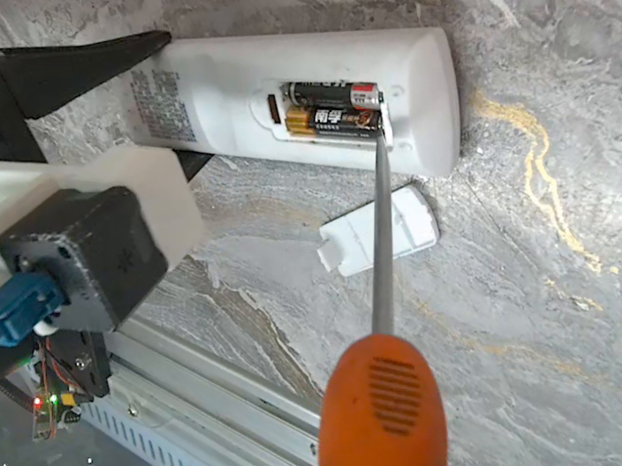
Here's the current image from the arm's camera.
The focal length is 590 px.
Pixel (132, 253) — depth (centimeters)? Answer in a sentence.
I'd say 17.3 cm.
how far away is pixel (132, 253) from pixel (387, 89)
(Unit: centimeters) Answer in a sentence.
I'd say 9.5 cm.
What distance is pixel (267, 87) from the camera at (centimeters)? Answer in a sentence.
Its depth is about 23.5 cm.
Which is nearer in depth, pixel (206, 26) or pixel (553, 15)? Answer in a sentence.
Pixel (553, 15) sits closer.
